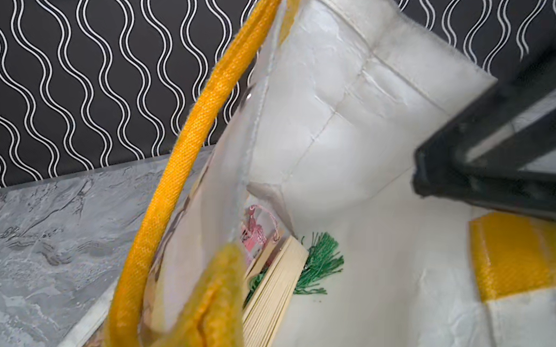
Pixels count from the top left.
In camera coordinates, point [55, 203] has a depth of 17.4 inches.
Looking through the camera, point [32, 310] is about 13.0 inches away.
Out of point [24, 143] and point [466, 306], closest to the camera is point [466, 306].
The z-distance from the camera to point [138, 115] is 19.6 inches.
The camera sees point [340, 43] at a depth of 7.4 inches.
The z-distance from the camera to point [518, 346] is 6.5 inches.
